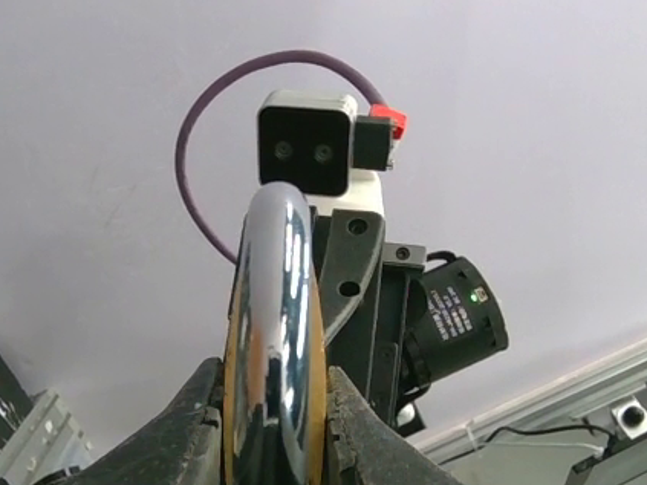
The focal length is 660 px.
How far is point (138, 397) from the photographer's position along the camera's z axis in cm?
81.1

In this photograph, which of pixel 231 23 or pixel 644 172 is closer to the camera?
pixel 231 23

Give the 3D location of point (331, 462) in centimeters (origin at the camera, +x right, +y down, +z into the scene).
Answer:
(0.1, 2.9, 8.4)

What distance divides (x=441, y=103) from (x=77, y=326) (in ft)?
1.633

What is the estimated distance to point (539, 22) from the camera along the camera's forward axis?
74.2 centimetres

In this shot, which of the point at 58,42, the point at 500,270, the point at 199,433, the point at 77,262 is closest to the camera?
the point at 199,433

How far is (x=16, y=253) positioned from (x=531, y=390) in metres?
0.659

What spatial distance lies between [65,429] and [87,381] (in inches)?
2.51

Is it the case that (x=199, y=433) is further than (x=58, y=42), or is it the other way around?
(x=58, y=42)

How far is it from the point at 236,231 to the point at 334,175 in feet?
1.576

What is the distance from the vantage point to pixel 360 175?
31.5 cm

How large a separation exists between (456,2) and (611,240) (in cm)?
33.9

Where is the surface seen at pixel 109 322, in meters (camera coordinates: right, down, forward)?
(-0.260, 0.096, 0.781)

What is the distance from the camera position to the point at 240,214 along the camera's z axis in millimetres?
765

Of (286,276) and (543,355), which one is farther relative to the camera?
(543,355)

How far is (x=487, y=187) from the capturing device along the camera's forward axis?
0.785 m

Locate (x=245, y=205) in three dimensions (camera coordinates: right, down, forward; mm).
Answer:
(-91, -41, 762)

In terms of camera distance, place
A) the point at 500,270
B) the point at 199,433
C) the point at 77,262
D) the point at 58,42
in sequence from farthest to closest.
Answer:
the point at 500,270 > the point at 77,262 > the point at 58,42 > the point at 199,433

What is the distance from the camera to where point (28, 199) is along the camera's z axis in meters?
0.737

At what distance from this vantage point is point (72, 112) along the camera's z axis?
2.367 feet

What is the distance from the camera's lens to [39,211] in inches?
29.18

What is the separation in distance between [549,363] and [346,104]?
0.661 metres

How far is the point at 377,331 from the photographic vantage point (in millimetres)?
277
